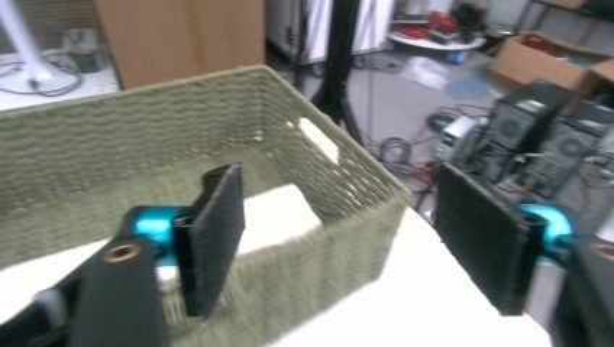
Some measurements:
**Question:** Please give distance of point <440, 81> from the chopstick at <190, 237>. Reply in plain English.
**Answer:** I can't spot any chopstick.

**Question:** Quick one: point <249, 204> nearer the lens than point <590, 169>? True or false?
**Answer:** True

